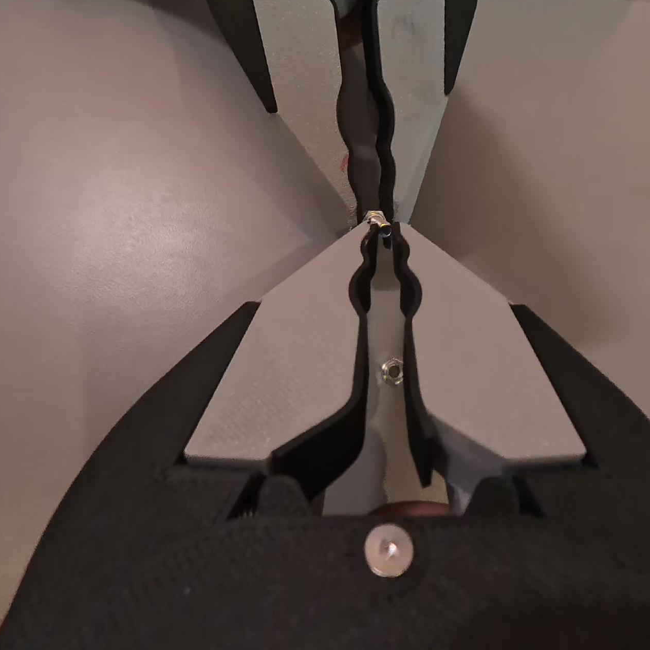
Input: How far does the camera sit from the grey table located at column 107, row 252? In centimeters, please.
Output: 19.6 centimeters
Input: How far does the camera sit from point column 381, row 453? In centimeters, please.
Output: 17.5 centimeters
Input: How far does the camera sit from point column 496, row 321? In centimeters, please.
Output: 8.6 centimeters
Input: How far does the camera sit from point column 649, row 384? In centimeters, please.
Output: 17.6 centimeters
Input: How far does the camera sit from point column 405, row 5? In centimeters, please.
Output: 12.2 centimeters
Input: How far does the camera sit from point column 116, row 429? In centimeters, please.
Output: 7.7 centimeters
